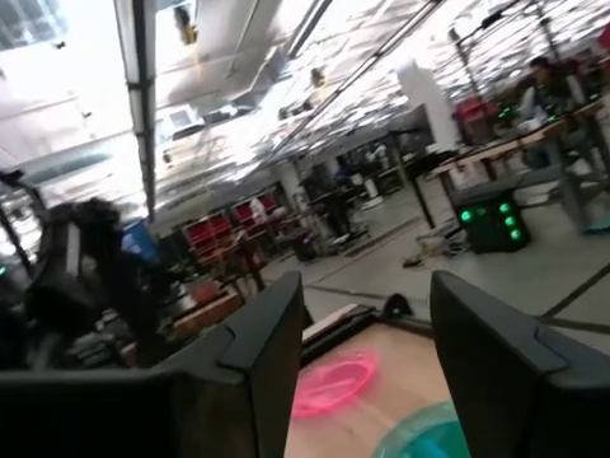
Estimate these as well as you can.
(1) What distance is the surface at [245, 183] from the camera at? Roughly is fine. Spell it out.
Solution: five hundred thirty-four centimetres
(2) Is the surface at [487, 205] nearer to the camera than the surface at [347, 242], or the other way round?
Solution: the surface at [487, 205]
(3) For the surface at [542, 176] and the surface at [425, 26], whose distance to the camera is larger?
Solution: the surface at [425, 26]
(4) Estimate depth: the surface at [444, 429]. Roughly is fine. Spell it out.
Solution: forty-two centimetres
(5) Roughly how far is the surface at [390, 347] from the surface at [245, 183] in the actual scene? Roughly is fine. Spell it out.
Solution: four hundred eighty-two centimetres
(6) Quick one: depth of the surface at [390, 347]? Roughly is fine. Spell it out.
Solution: sixty-seven centimetres
